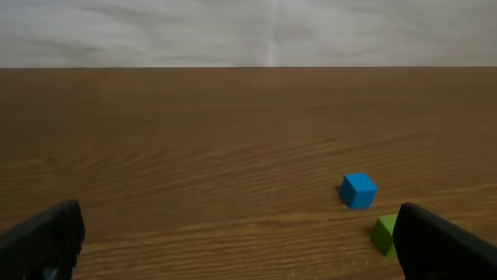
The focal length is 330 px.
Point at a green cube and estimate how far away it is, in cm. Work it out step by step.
Pixel: (383, 230)
Edges: (384, 216), (384, 255)
Size in pixels = 255 − 216 = 39 px
Physical size ≈ 3.6 cm
Depth = focal length × physical size / size in pixels = 330 × 3.6 / 39 = 30.5 cm
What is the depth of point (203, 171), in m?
0.385
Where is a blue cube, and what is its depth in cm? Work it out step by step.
Pixel: (358, 190)
Edges: (340, 191), (376, 191)
Size in pixels = 376 − 340 = 36 px
Physical size ≈ 3.8 cm
Depth = focal length × physical size / size in pixels = 330 × 3.8 / 36 = 34.8 cm
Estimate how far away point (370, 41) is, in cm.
72.5
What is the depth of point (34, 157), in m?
0.377
